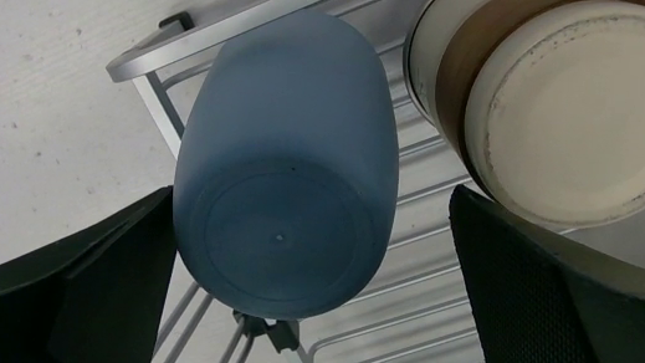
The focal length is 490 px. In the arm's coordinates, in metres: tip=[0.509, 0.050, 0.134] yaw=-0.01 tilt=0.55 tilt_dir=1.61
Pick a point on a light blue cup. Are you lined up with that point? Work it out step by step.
Light blue cup: at (286, 179)
Spot straight below the gripper: (312, 180)
Offset right in the image ~ -0.005 m
Offset up in the image ~ 0.016 m
Image right, in the arm's axes = (cos(yaw), sin(yaw)) = (cos(-0.01), sin(-0.01)) = (1.000, -0.010)
Image up, in the arm's axes = (-sin(yaw), cos(yaw)) = (0.010, 1.000)
Move = offset right * image right + offset up * image up = -0.005 * (1.000, -0.010) + 0.016 * (0.010, 1.000) = (-0.005, 0.016) m
New position = tip + move = (0.509, 0.050) + (-0.005, 0.016) = (0.504, 0.066) m
Distance to move = sqrt((-0.005)**2 + 0.016**2) = 0.017 m
Lined up (within 0.02 m)? 0.017 < 0.02, so yes
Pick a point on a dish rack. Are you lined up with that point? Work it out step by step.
Dish rack: at (399, 349)
Spot straight below the gripper: (312, 180)
Offset right in the image ~ 0.053 m
Offset up in the image ~ -0.185 m
Image right, in the arm's axes = (cos(yaw), sin(yaw)) = (cos(-0.01), sin(-0.01)) = (1.000, -0.010)
Image up, in the arm's axes = (-sin(yaw), cos(yaw)) = (0.010, 1.000)
Move = offset right * image right + offset up * image up = 0.053 * (1.000, -0.010) + (-0.185) * (0.010, 1.000) = (0.051, -0.186) m
New position = tip + move = (0.509, 0.050) + (0.051, -0.186) = (0.560, -0.136) m
Distance to move = sqrt(0.051**2 + (-0.186)**2) = 0.193 m
Lined up (within 0.02 m)? 0.193 >= 0.02, so no
